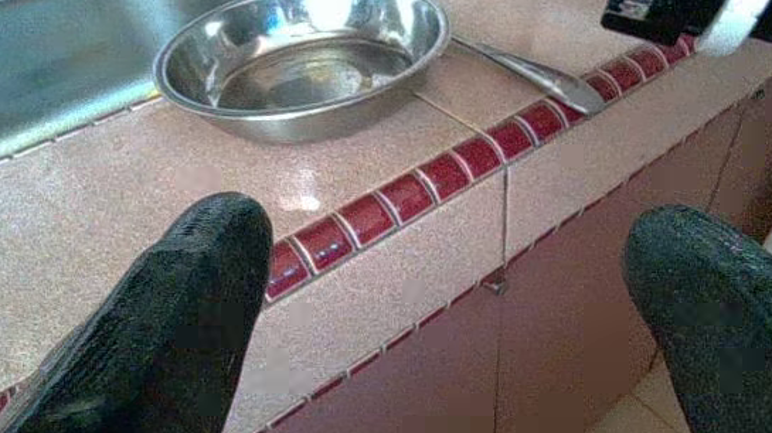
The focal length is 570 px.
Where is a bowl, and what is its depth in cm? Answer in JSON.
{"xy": [303, 50], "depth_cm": 33.3}
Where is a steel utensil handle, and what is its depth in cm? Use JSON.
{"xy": [531, 74], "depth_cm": 28.3}
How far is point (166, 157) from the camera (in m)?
0.265
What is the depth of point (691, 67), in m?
0.311
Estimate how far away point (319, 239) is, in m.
0.217
